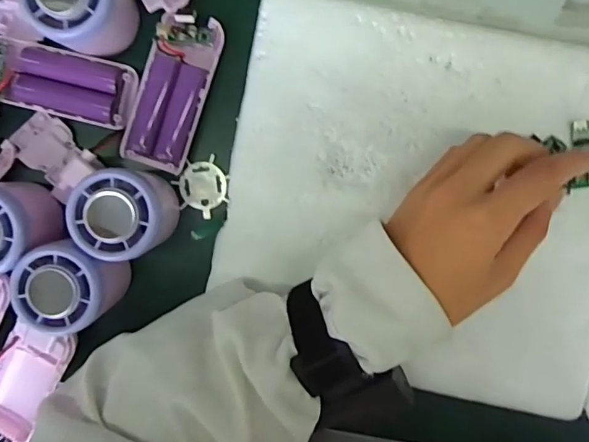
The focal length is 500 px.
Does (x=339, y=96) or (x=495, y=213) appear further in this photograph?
(x=339, y=96)

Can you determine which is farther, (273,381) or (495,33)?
(495,33)

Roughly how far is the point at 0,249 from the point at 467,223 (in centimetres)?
27.1

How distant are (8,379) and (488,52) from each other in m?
0.397

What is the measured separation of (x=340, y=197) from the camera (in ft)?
1.108

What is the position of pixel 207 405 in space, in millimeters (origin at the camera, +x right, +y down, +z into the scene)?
(-49, 105, 289)

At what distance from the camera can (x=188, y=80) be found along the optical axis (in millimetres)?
331

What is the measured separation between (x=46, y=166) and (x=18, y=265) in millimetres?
76

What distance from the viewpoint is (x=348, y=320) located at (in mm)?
276

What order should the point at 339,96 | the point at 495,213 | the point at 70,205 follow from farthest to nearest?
the point at 339,96, the point at 70,205, the point at 495,213

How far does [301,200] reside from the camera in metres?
0.337

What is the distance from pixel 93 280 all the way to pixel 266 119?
5.87 inches

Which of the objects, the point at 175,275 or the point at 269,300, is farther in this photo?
the point at 175,275

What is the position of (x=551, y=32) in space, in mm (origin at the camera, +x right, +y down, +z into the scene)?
(176, -129, 330)

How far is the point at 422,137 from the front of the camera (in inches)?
13.05

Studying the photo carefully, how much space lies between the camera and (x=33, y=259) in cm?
30.4

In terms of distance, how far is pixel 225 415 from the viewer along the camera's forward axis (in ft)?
0.936

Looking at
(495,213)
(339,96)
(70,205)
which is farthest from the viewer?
(339,96)

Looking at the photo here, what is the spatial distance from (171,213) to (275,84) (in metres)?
0.111

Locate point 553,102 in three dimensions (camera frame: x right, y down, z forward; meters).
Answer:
(0.173, -0.079, 0.324)

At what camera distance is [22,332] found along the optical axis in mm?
339

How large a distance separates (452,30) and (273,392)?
0.254 m

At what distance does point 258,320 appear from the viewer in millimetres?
294
